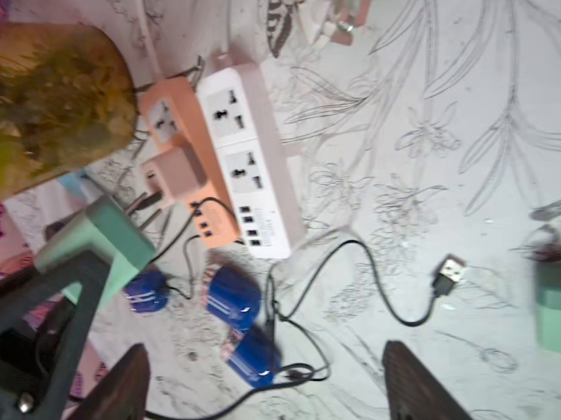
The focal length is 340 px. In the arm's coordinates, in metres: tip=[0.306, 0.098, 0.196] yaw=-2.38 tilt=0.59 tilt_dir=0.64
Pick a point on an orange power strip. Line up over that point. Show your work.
Orange power strip: pixel (169, 105)
Spot straight below the gripper: (414, 160)
Gap right in the picture ≈ -0.210 m
Gap up in the picture ≈ 0.018 m
Picture right, in the arm's axes = (cos(yaw), sin(yaw)) = (cos(-2.38), sin(-2.38)) = (-0.724, -0.690)
Picture up, in the arm's axes = (-sin(yaw), cos(yaw)) = (0.690, -0.724)
Move = gap right × picture right + gap up × picture up = -0.210 × (-0.724, -0.690) + 0.018 × (0.690, -0.724) = (0.164, 0.132) m
Target = tip + move = (0.306, 0.098) + (0.164, 0.132) = (0.470, 0.230) m
Distance to move = √(0.164² + 0.132²) = 0.211 m
Already lined up (within 0.02 m)? 0.211 ≥ 0.02, so no
